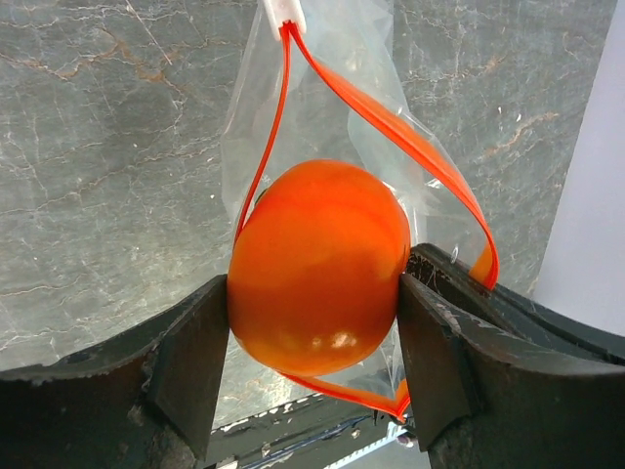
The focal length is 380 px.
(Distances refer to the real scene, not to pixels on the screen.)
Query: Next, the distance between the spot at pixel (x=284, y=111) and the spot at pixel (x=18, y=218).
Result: The spot at pixel (x=284, y=111) and the spot at pixel (x=18, y=218) are 7.4 in apart.
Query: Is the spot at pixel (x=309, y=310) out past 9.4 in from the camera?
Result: No
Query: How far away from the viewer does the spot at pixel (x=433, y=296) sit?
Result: The picture puts the spot at pixel (x=433, y=296) at a depth of 4.6 in.
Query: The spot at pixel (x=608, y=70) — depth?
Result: The spot at pixel (x=608, y=70) has a depth from the camera of 22.6 in.
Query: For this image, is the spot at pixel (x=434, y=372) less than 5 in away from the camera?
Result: Yes
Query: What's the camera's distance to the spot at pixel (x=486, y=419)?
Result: From the lens, the spot at pixel (x=486, y=419) is about 2.7 in away.
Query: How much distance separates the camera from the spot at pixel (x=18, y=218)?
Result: The estimated depth of the spot at pixel (x=18, y=218) from the camera is 8.7 in.
